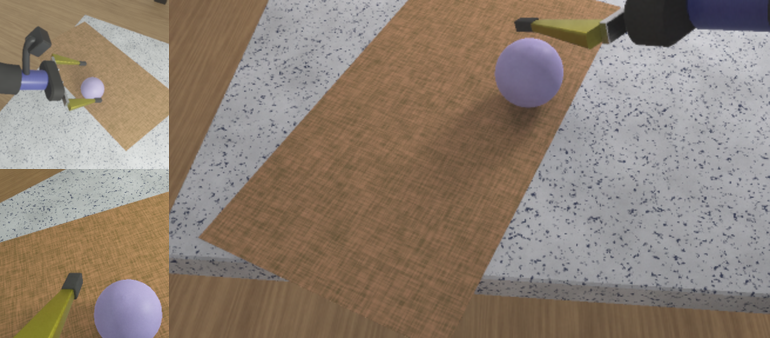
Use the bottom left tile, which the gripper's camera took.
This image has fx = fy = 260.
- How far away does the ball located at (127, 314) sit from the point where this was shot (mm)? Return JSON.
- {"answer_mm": 197}
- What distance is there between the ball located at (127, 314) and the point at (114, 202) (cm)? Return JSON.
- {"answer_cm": 21}
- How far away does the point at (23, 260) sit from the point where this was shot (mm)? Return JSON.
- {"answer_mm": 335}
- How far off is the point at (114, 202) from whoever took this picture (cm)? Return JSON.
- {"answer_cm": 37}
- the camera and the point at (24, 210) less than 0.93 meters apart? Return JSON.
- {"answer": true}
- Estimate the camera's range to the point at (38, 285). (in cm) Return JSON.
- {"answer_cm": 31}
